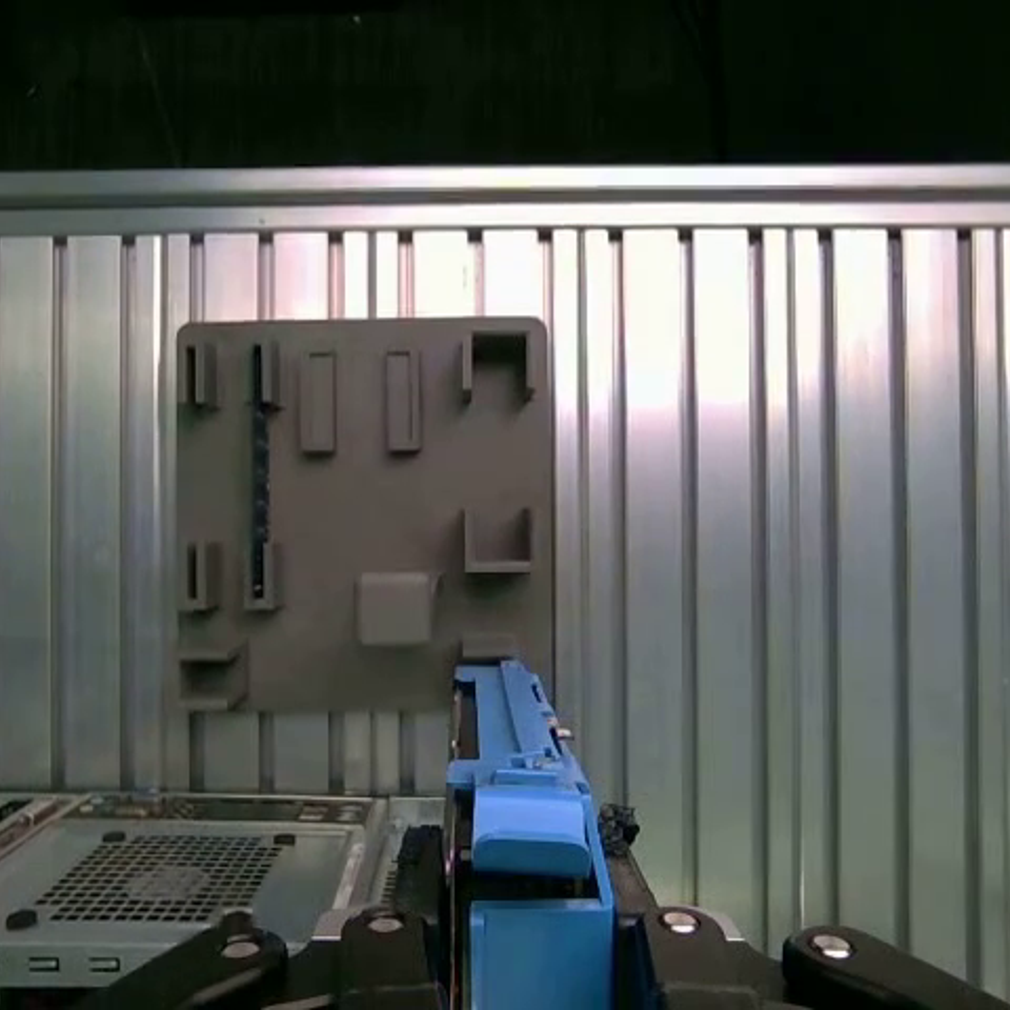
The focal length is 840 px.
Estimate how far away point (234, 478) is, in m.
0.457
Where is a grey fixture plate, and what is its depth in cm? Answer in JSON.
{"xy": [362, 518], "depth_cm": 45.6}
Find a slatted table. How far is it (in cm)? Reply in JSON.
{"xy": [840, 527], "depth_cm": 46.7}
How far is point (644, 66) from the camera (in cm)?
126.8
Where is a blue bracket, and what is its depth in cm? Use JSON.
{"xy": [529, 840], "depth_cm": 12.1}
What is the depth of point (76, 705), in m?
0.467
